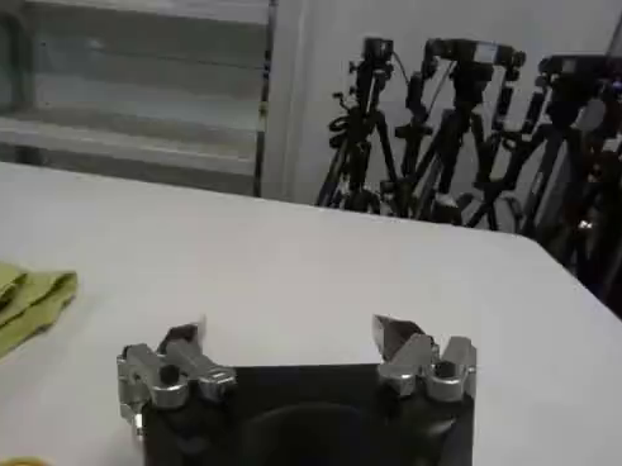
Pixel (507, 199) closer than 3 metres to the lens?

yes

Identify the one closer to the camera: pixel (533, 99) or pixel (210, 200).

pixel (210, 200)

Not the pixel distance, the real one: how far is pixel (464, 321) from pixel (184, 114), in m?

about 1.259 metres

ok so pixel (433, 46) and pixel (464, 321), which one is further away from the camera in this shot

pixel (433, 46)

